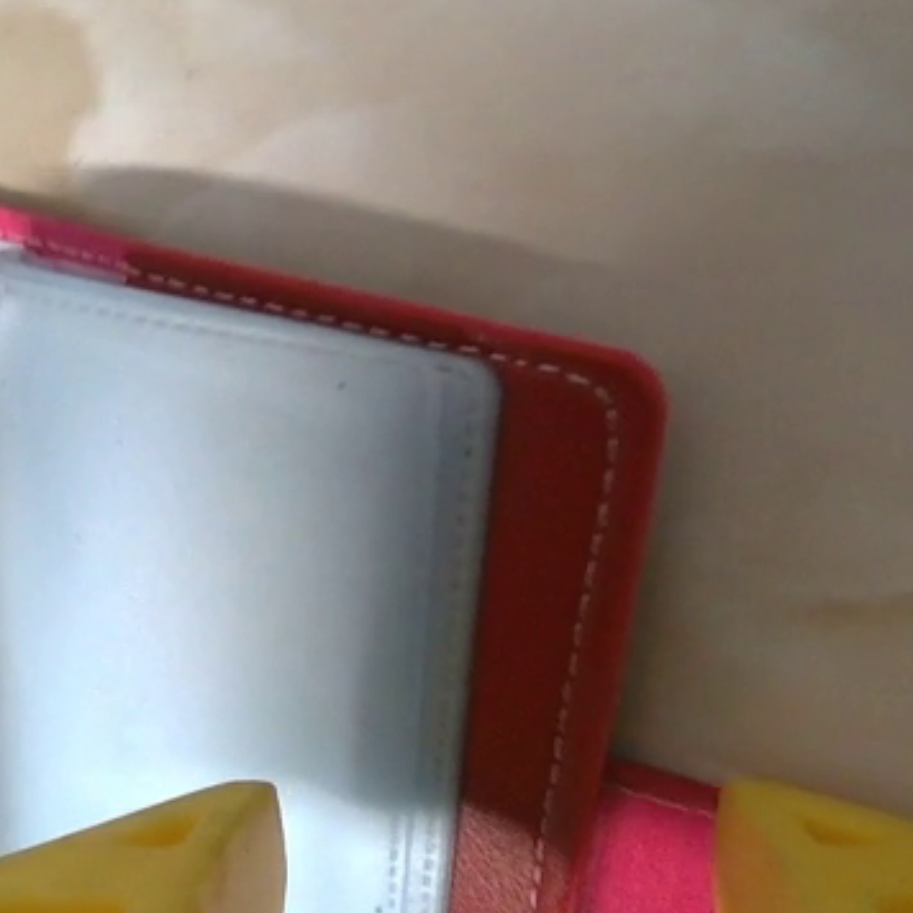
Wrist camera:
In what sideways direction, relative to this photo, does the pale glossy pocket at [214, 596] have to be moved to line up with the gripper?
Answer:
right
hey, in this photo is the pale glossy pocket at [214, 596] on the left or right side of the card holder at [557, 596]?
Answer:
left
